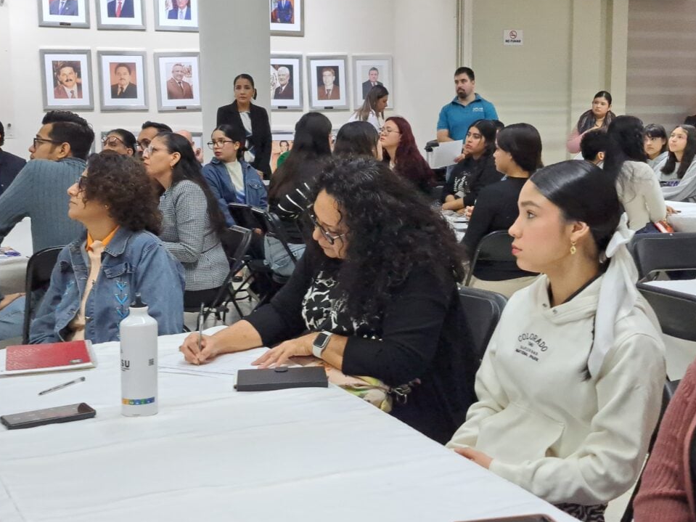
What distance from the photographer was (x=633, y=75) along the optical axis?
36.9ft

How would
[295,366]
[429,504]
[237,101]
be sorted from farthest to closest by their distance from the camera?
[237,101] > [295,366] > [429,504]

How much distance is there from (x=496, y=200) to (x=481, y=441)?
2.62 metres

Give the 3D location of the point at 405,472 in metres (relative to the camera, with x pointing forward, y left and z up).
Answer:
(1.55, -0.10, -0.38)

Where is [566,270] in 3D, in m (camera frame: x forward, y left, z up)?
(1.95, -0.49, -0.02)

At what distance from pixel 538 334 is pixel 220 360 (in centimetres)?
89

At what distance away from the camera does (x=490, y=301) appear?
2.43m

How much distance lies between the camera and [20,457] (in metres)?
1.66

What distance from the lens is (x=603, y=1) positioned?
35.4 feet

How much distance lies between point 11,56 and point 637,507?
25.9ft

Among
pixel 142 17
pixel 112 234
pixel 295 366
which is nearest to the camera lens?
pixel 295 366

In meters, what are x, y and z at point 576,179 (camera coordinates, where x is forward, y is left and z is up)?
(1.94, -0.51, 0.18)

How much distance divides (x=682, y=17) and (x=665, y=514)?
37.2 feet

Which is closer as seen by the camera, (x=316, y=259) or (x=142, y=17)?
(x=316, y=259)

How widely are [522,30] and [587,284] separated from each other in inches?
358

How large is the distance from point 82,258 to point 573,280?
1.79 m

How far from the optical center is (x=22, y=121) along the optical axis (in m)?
8.24

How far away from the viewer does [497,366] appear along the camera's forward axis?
2068 millimetres

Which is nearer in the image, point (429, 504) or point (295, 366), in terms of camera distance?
point (429, 504)

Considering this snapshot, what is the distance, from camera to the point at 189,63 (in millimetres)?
8793

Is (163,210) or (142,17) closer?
(163,210)

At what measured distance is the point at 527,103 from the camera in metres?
10.6

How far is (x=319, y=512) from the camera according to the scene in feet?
4.54
